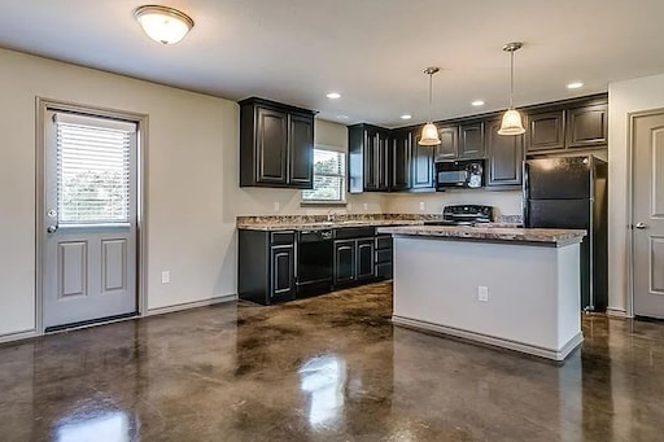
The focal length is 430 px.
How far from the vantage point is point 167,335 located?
3857 mm

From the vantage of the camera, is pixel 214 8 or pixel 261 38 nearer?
pixel 214 8

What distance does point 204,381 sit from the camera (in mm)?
2792

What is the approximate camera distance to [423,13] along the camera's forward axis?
2.87m

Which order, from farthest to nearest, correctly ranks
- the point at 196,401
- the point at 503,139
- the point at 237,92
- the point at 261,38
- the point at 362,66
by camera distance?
the point at 503,139
the point at 237,92
the point at 362,66
the point at 261,38
the point at 196,401

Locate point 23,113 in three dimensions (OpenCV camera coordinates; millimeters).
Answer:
(-2639, -923, 3715)

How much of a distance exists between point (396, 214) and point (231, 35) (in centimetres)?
490

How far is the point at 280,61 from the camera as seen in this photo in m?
3.84

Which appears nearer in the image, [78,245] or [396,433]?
[396,433]

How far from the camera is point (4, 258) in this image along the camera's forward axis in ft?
11.9

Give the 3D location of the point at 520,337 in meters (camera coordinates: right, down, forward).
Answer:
(1.46, 0.90, 3.32)

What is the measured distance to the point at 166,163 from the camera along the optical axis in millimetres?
4657

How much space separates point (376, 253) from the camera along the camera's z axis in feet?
21.1

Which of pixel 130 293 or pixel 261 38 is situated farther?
pixel 130 293

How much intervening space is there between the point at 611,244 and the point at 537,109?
1922mm

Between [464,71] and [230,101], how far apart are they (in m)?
2.75

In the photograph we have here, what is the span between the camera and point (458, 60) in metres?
3.79

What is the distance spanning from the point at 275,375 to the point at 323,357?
1.56 feet

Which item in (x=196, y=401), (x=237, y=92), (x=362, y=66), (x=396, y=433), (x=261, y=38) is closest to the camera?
(x=396, y=433)

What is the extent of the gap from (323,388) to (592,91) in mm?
4361

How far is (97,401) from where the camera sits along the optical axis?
2520 mm

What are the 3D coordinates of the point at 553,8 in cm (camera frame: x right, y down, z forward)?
(144, -138, 277)

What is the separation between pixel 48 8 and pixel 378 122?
4.63 m
